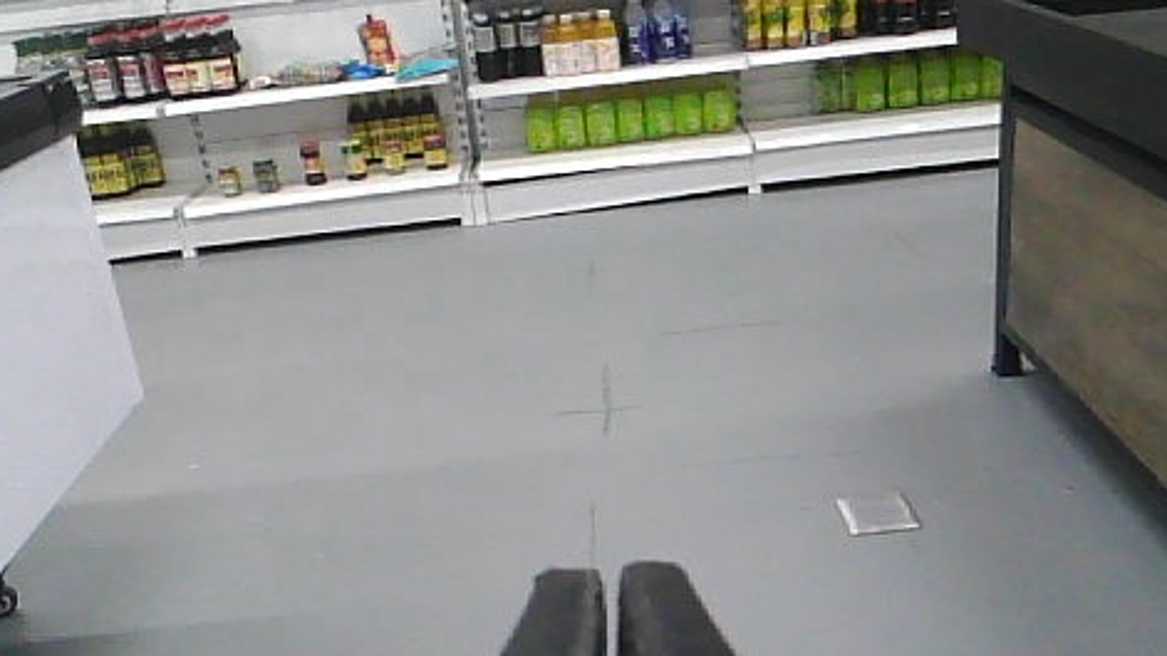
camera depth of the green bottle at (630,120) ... 3.962 m
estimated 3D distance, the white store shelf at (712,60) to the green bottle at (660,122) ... 0.272 m
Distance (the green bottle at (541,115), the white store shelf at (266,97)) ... 0.855 m
